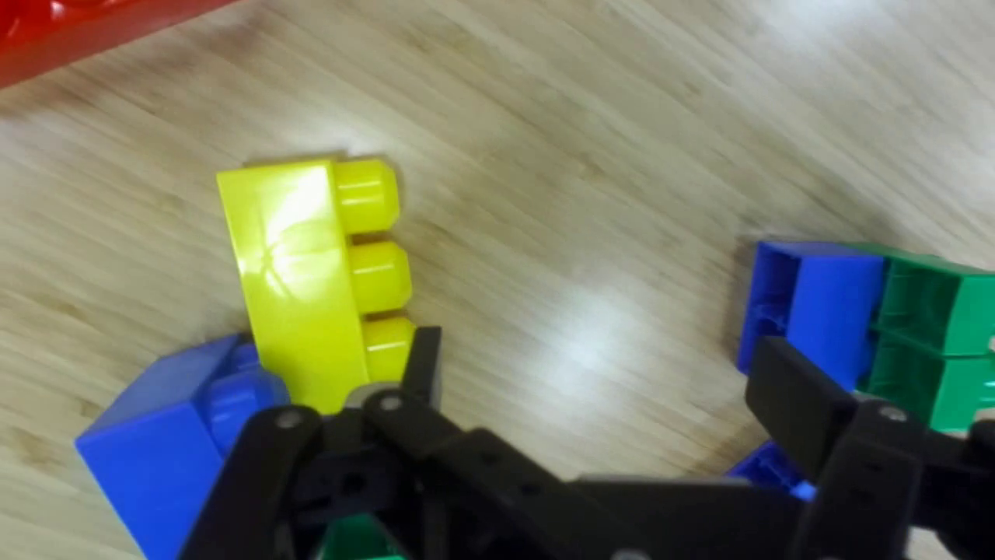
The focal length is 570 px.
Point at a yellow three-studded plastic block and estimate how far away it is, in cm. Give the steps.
Pixel: (310, 285)
Edge pixels: (244, 299), (408, 261)
Size in pixels = sqrt((408 - 244)^2 + (299 - 261)^2) = 168 px
Actual size: about 5.7 cm
Distance = focal length * actual size / size in pixels = 570 * 5.7 / 168 = 19.3 cm
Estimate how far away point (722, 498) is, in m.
0.093
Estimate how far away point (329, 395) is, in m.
0.210
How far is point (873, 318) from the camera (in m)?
0.243
